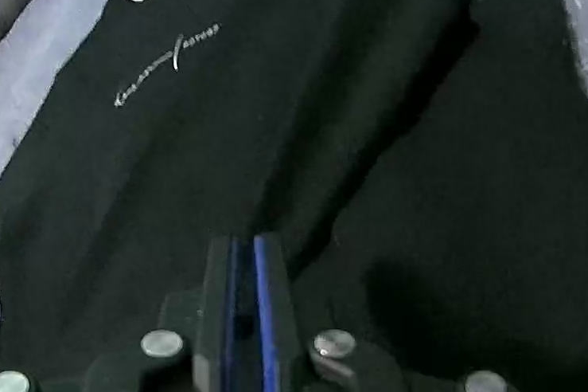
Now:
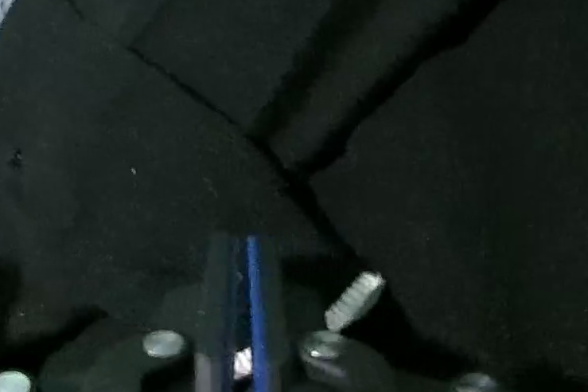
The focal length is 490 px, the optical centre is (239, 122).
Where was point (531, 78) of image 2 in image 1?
[478, 140]
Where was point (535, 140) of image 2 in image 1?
[489, 194]
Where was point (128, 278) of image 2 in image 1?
hidden
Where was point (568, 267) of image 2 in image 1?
[536, 298]
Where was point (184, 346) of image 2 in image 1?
on the gripper
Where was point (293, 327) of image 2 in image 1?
on the gripper
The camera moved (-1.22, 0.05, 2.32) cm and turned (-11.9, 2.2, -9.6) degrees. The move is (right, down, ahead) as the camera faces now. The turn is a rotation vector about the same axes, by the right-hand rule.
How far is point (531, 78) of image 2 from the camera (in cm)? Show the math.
Match in image 1: (478, 140)
Lens distortion: too large to triangulate
Estimated depth ≈ 12.3 cm
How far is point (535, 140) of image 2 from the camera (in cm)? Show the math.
Match in image 1: (489, 194)
Lens distortion: too large to triangulate
Estimated depth ≈ 11.5 cm
